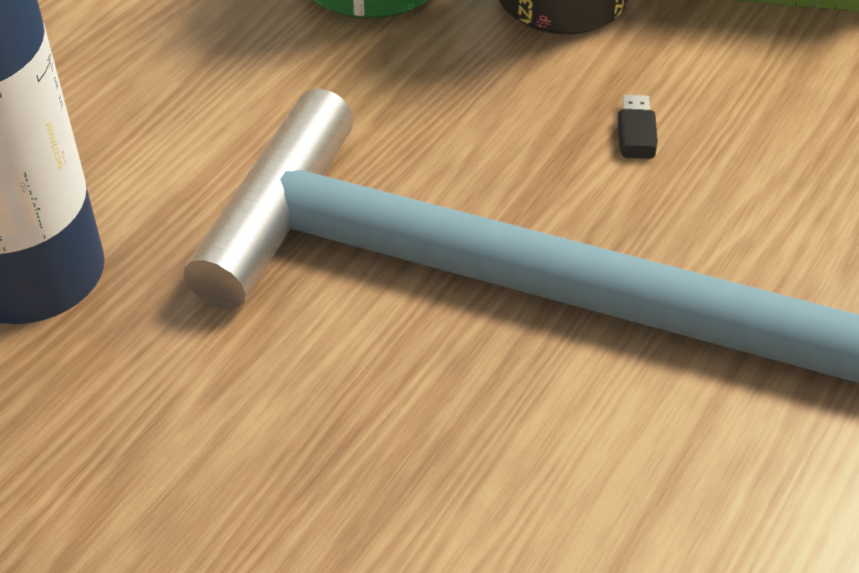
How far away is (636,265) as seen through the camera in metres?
0.508

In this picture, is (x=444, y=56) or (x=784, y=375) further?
(x=444, y=56)

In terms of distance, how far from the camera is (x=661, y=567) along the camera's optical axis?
1.472 ft

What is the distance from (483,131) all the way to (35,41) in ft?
0.715

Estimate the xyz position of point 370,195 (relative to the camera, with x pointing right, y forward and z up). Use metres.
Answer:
(-0.024, 0.534, 0.037)

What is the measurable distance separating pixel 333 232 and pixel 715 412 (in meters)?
0.167

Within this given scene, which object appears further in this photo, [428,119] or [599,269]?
[428,119]

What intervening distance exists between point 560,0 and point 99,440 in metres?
0.302

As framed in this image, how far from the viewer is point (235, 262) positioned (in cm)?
51.1

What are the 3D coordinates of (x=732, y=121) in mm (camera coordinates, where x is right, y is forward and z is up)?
(138, 603, 75)

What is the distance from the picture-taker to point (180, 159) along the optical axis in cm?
58.5

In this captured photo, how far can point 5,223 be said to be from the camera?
0.481 m

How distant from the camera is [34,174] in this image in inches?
18.66

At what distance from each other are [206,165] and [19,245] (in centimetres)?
11.3

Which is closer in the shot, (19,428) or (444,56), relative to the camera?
(19,428)

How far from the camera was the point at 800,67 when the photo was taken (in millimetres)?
629

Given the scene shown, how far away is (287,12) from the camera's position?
658mm
